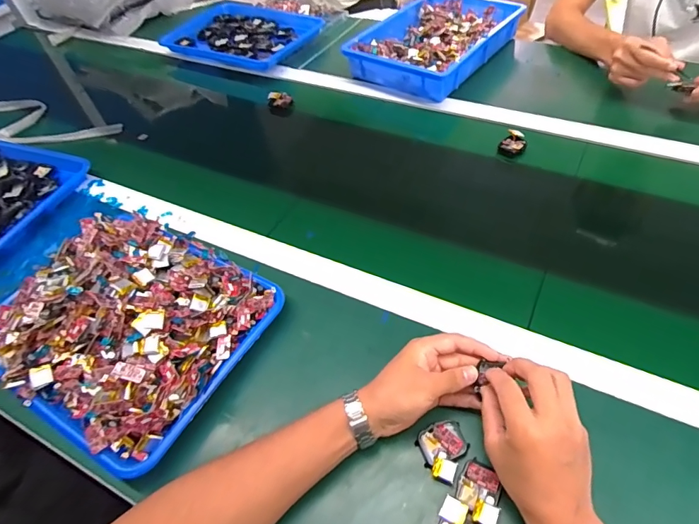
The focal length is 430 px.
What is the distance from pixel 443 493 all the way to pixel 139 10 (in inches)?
49.51

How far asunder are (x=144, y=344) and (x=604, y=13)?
2334mm

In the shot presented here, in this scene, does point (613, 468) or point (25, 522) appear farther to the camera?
point (25, 522)

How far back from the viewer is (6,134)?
89.6cm

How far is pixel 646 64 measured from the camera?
0.648 metres

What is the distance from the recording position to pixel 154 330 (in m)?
0.480

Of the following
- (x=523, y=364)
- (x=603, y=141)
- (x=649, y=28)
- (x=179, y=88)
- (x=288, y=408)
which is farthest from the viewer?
(x=179, y=88)

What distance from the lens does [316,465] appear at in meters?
0.394

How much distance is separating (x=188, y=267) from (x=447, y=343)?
1.103 ft

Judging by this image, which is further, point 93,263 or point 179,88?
point 179,88

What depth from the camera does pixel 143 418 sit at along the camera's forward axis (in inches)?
17.50

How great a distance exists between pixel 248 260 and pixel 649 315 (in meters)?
0.531

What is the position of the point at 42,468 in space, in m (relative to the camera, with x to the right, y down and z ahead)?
(-0.412, 0.281, 0.625)

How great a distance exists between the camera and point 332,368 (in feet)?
1.689

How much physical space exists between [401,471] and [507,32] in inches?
33.99

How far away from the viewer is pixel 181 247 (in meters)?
0.606

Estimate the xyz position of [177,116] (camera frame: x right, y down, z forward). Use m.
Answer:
(-0.480, -0.412, 1.266)

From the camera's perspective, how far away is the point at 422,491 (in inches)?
15.80

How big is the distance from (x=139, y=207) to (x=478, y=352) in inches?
22.50

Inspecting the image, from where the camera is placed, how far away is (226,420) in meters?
0.482

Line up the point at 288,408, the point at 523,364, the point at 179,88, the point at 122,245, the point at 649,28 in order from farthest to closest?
the point at 179,88 > the point at 649,28 > the point at 122,245 > the point at 288,408 > the point at 523,364

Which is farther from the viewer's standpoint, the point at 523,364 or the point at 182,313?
the point at 182,313

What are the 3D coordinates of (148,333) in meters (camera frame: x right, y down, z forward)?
(-0.211, 0.077, 0.479)
